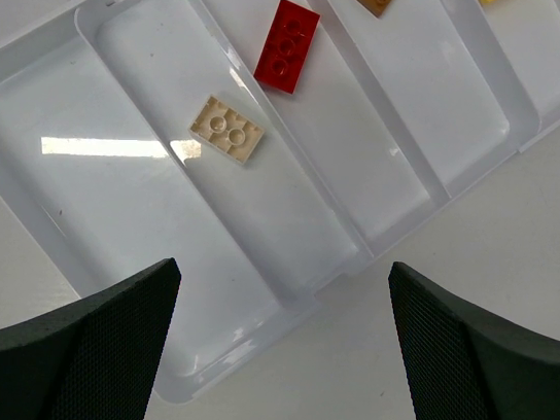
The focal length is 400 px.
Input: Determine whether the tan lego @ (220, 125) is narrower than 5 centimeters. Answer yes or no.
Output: Yes.
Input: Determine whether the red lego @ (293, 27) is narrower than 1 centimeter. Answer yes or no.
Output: No.
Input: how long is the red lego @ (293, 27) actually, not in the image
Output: 6.3 centimeters, roughly.
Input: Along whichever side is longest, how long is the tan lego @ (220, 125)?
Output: It measures roughly 4.7 centimeters.
